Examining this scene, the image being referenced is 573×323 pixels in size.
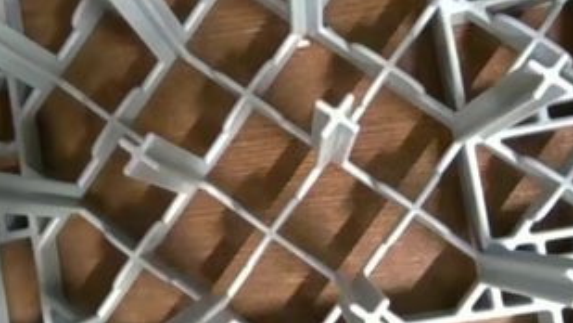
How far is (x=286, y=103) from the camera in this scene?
258 millimetres

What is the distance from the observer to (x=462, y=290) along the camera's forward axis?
0.249m

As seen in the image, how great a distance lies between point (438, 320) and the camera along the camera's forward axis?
23.3 centimetres

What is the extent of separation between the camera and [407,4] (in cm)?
26.0

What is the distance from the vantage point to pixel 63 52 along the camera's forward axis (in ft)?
0.814

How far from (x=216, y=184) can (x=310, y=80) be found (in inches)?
2.32

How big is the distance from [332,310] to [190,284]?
60 mm

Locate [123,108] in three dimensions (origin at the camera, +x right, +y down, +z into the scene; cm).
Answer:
(-6.6, -2.1, 24.1)

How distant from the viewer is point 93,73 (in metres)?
0.262

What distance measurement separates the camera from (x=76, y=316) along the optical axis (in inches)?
9.73

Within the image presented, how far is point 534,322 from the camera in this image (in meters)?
0.244

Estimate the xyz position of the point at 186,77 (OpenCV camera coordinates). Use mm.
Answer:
(-43, -36, 260)

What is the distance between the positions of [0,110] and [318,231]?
0.150m

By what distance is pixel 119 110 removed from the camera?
0.788 feet

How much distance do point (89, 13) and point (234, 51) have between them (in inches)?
2.46

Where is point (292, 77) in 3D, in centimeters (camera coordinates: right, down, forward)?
(0.2, -3.5, 25.9)

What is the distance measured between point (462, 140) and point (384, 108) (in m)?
0.038

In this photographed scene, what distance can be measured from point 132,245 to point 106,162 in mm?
39
